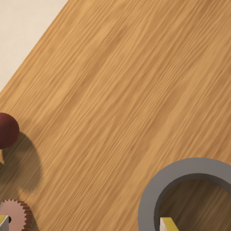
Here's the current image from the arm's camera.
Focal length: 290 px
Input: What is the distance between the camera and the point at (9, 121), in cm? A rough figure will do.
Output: ~32cm
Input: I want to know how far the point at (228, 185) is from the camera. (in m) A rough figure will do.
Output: ~0.25m
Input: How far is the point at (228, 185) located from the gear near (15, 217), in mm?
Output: ~216mm
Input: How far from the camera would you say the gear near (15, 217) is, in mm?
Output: ~303mm
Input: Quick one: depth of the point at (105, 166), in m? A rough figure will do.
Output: ~0.31m
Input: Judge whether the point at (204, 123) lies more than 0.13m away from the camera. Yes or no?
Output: yes
